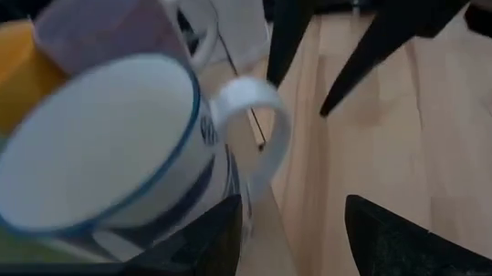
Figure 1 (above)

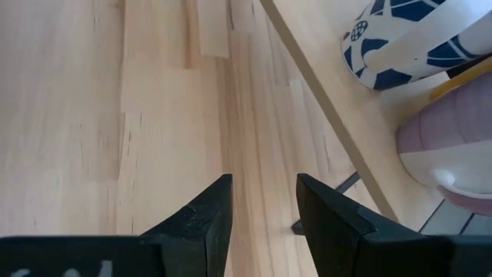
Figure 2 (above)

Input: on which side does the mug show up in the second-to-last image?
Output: left
